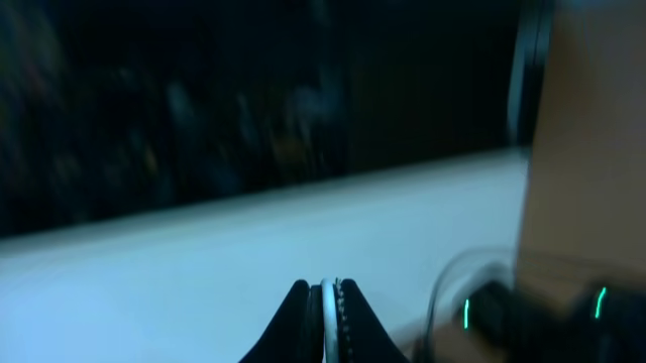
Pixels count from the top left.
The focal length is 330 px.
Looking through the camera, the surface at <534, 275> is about 91.9 centimeters away.
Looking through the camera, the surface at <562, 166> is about 82.4 centimeters away.
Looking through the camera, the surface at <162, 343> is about 48.8 centimeters away.
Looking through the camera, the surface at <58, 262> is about 41.2 centimeters away.
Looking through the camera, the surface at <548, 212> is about 86.6 centimeters away.
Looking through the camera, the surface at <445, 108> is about 80.0 centimeters away.
